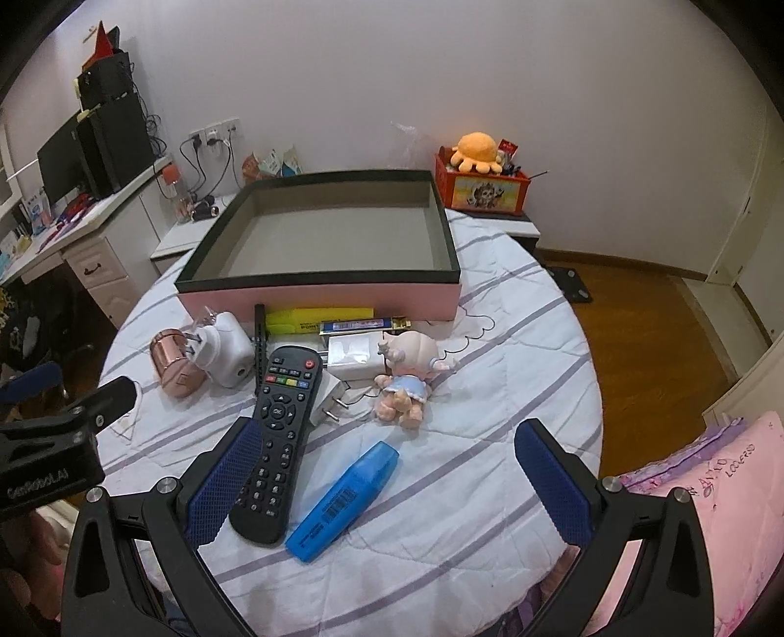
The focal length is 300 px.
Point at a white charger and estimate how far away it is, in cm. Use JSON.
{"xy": [351, 358], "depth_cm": 24.3}
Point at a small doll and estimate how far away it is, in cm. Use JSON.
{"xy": [407, 378], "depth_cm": 22.6}
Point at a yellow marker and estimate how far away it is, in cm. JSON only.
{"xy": [319, 315], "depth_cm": 27.0}
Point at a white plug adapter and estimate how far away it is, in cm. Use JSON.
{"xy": [226, 351], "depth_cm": 22.6}
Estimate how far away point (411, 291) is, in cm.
26.0
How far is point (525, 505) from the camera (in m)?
0.175
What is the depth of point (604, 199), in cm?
115.2
